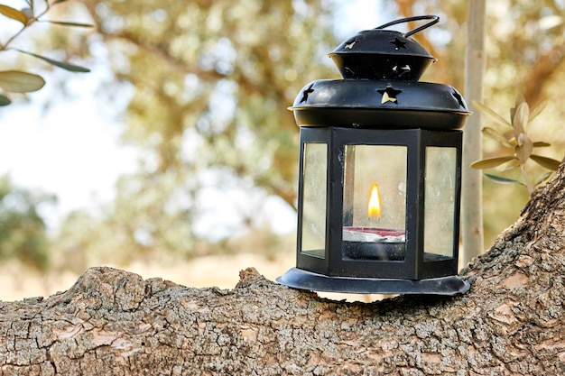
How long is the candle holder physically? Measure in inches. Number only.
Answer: 5.9
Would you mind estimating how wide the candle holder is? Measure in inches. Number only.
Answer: 3.4
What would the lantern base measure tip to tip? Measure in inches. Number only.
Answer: 4.2
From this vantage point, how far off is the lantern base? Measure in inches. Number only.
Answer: 22.5
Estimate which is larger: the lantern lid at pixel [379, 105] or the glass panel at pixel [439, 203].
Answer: lantern lid
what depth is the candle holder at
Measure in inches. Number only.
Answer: 23.2
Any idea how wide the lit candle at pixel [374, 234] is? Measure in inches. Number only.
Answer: 1.7
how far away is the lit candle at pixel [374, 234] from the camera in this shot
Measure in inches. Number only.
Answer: 23.3
